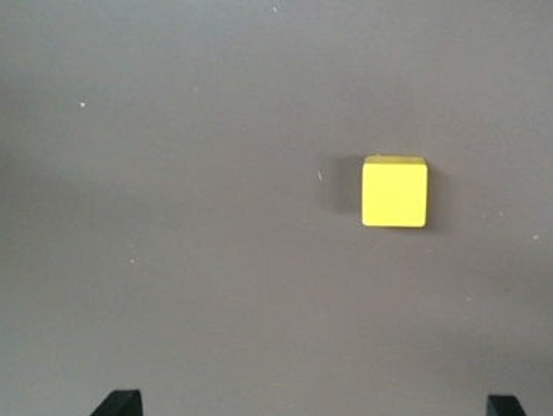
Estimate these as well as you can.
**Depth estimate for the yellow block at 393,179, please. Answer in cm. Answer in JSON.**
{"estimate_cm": 45.8}

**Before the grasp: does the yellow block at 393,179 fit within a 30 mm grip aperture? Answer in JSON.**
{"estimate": false}

